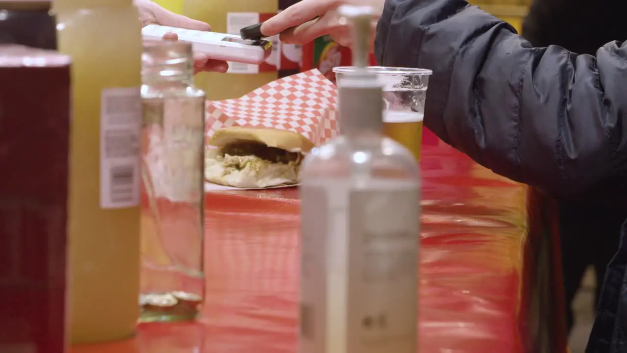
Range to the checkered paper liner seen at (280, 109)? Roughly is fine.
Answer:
Depth: 154 centimetres.
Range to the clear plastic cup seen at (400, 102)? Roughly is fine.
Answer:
Depth: 128 centimetres.
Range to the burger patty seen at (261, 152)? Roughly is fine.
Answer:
Depth: 140 centimetres.
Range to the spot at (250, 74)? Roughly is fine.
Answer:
Depth: 179 centimetres.
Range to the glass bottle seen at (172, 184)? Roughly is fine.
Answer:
Depth: 91 centimetres.
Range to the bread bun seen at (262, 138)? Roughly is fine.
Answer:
Depth: 137 centimetres.
